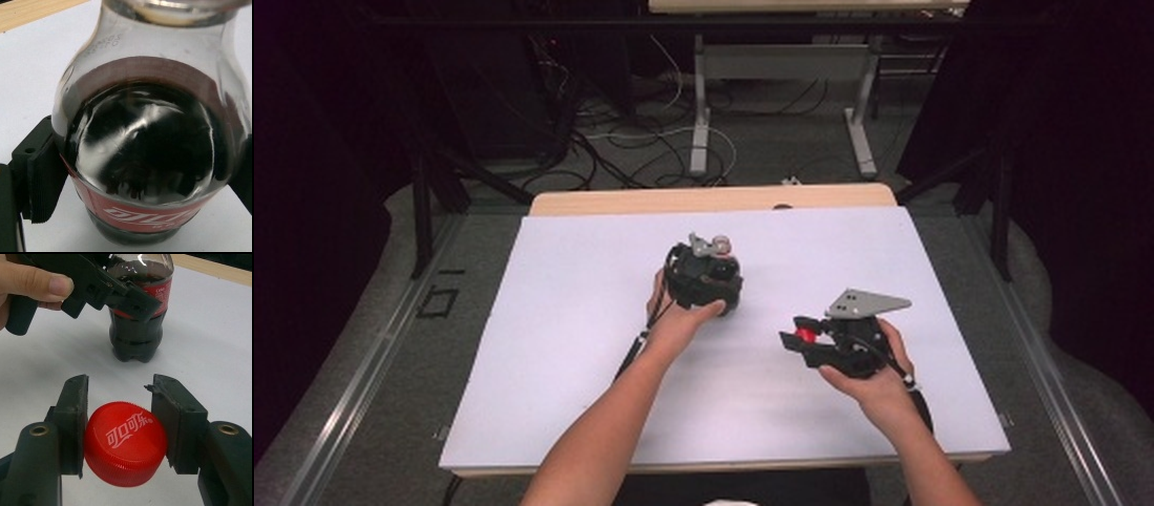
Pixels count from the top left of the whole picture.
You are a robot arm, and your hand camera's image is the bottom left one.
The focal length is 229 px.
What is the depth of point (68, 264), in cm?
16.2
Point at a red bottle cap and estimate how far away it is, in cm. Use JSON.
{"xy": [125, 443], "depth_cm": 7.9}
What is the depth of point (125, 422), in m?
0.085
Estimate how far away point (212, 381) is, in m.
0.248
